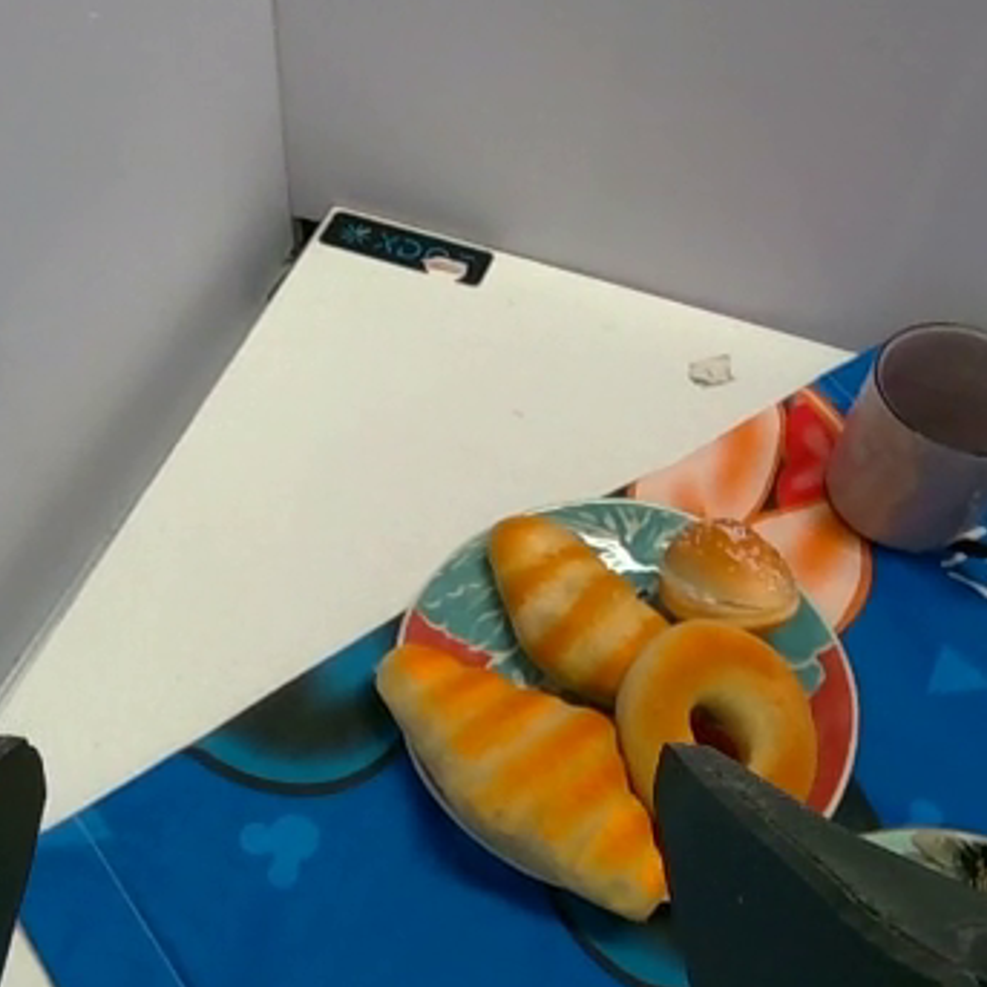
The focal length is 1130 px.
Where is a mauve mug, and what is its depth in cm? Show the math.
Location: (953, 412)
Edge pixels: (942, 326), (942, 548)
Apparent size = 548 − 326 = 222 px
True size ≈ 11.3 cm
Distance = focal length × true size / apparent size = 1130 × 11.3 / 222 = 57.5 cm
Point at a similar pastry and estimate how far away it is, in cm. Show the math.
Location: (715, 669)
Edge pixels: (616, 717), (808, 707)
Apparent size = √((808 − 616)² + (717 − 707)²) = 192 px
True size ≈ 8.1 cm
Distance = focal length × true size / apparent size = 1130 × 8.1 / 192 = 47.7 cm
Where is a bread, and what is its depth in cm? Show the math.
Location: (525, 763)
Edge pixels: (492, 845), (560, 699)
Apparent size = √((560 − 492)² + (845 − 699)²) = 161 px
True size ≈ 6.7 cm
Distance = focal length × true size / apparent size = 1130 × 6.7 / 161 = 47.0 cm
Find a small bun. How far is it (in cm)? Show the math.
Location: (729, 576)
Edge pixels: (662, 563), (796, 582)
Apparent size = √((796 − 662)² + (582 − 563)²) = 135 px
True size ≈ 6.1 cm
Distance = focal length × true size / apparent size = 1130 × 6.1 / 135 = 51.1 cm
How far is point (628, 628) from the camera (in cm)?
51.4
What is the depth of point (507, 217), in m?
0.706
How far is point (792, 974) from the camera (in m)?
0.100
